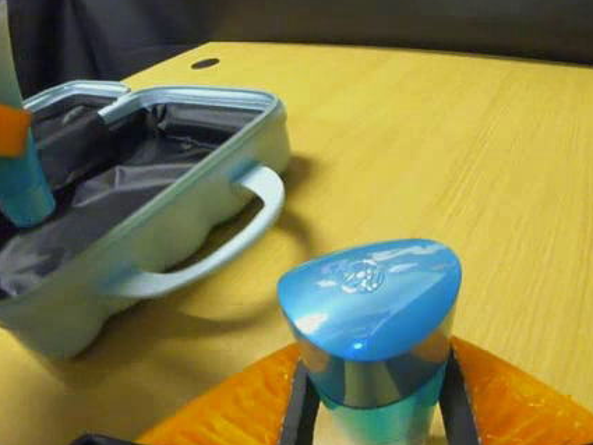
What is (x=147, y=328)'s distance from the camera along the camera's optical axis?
318 mm

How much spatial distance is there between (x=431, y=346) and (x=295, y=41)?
2.658 feet

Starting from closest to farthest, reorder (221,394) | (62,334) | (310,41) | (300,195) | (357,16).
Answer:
(221,394), (62,334), (300,195), (357,16), (310,41)

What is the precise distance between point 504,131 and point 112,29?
1.015m

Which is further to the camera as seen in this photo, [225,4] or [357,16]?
[225,4]

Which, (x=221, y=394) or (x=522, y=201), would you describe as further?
(x=522, y=201)

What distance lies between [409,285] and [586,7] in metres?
0.645

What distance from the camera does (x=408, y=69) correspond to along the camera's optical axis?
0.618 m

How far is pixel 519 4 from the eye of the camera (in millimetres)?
525

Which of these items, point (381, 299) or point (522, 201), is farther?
point (522, 201)

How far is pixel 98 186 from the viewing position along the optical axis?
0.475 m

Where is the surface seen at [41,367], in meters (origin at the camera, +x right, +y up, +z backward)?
(-0.207, -0.138, -0.297)

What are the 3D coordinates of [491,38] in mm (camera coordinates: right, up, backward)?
(299, 321, -590)

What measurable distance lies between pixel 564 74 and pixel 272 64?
47.4 cm

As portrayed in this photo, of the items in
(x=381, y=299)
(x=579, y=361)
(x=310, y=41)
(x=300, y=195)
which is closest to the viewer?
(x=381, y=299)

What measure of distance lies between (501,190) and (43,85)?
1.183 m

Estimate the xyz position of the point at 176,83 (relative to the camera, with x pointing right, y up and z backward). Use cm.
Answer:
(-22.3, 27.2, -74.8)

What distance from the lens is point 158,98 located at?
514 mm

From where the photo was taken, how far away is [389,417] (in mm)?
117

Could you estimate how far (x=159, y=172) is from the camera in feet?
1.599

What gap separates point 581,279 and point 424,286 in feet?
0.788

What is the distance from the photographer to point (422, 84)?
56.4cm

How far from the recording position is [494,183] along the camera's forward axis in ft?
1.218
